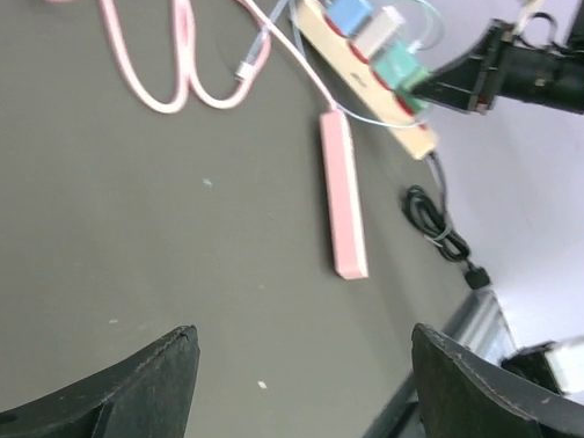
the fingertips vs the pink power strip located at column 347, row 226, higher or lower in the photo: lower
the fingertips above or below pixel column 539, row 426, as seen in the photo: above
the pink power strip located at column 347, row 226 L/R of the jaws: right
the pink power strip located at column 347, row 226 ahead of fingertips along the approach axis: 28 cm
